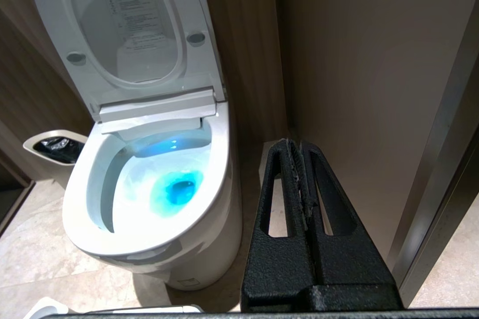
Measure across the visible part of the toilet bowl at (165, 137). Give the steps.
True size ~ 38.2 cm
Opposite edges: (83, 148), (229, 130)
Size in pixels = sqrt((229 - 83)**2 + (148 - 130)**2) = 147 px
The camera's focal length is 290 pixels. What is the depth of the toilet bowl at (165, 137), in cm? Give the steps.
Depth = focal length * true size / size in pixels = 290 * 38.2 / 147 = 75.4 cm
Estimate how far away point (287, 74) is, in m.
1.062
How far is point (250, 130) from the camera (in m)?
1.284
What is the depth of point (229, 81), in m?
1.096
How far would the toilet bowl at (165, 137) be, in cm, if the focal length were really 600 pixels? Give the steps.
Depth = focal length * true size / size in pixels = 600 * 38.2 / 147 = 155.9 cm
